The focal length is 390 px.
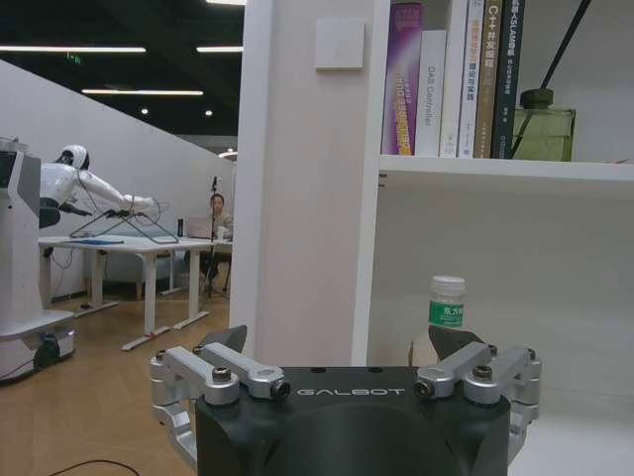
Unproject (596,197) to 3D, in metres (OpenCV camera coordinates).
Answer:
(0.439, -0.071, 0.606)

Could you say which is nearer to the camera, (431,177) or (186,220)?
(431,177)

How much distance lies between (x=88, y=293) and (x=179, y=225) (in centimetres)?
124.6

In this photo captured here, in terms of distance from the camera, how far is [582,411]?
58.6 cm

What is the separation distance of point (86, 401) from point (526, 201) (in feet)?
7.435

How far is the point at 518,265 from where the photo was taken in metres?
0.663

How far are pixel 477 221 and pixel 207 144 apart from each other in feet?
21.138

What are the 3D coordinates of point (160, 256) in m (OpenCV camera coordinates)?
(-1.835, 0.158, 4.568)

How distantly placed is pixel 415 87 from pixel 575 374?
21.63 inches

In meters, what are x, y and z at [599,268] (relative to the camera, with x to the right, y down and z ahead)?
(0.471, 0.042, 0.644)

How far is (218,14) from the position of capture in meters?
5.645

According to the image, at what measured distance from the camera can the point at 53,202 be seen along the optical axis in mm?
2460

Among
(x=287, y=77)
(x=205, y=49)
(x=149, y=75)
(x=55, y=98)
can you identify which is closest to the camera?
(x=287, y=77)

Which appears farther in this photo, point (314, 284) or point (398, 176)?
point (314, 284)

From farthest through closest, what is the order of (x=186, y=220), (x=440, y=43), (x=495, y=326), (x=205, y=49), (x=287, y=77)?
1. (x=205, y=49)
2. (x=186, y=220)
3. (x=287, y=77)
4. (x=495, y=326)
5. (x=440, y=43)

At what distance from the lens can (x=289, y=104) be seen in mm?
719

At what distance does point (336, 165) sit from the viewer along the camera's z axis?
2.334 ft

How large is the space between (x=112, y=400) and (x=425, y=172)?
220.8cm

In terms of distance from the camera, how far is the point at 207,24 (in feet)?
19.059

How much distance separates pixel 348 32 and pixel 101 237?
333.0 cm

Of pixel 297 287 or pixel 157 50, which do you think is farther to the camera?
pixel 157 50

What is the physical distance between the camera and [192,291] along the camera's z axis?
3.616 m

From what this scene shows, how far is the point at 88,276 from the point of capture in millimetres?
4300
